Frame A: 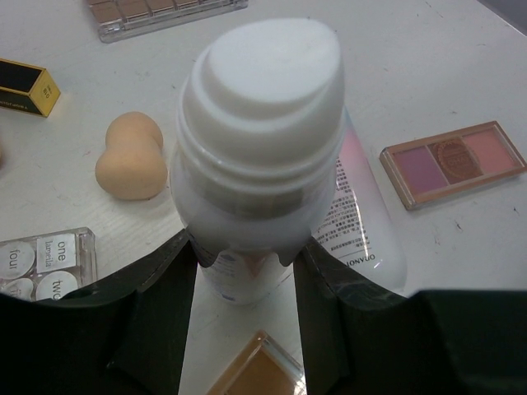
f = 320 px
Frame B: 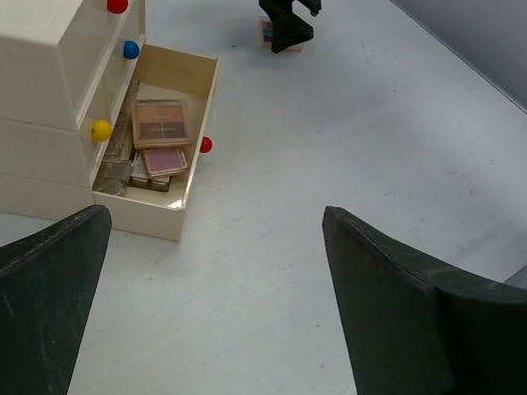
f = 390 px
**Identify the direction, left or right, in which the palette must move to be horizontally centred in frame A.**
left

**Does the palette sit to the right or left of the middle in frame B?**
left

